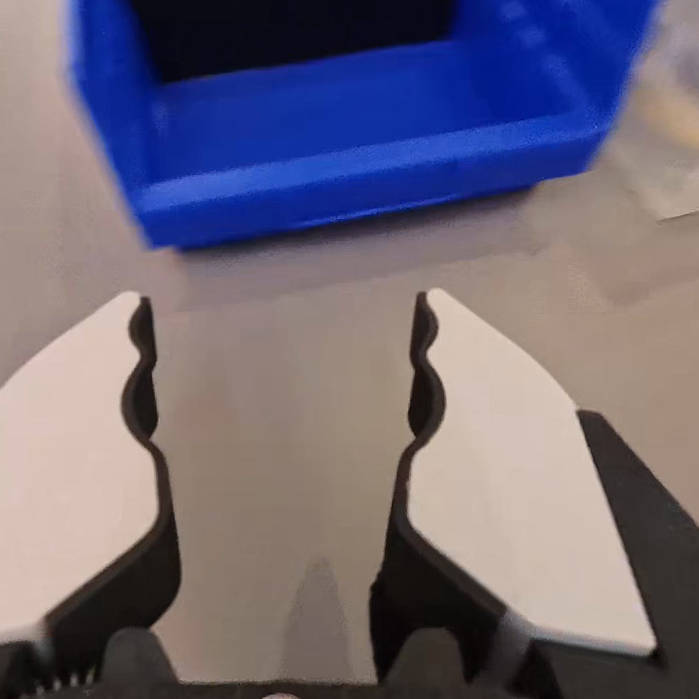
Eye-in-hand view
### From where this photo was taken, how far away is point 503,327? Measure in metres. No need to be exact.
Approx. 0.26 m

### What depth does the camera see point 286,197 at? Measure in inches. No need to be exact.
Approx. 9 in

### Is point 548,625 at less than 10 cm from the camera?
Yes

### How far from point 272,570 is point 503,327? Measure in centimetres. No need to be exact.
Approx. 14 cm

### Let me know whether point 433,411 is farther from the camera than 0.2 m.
No

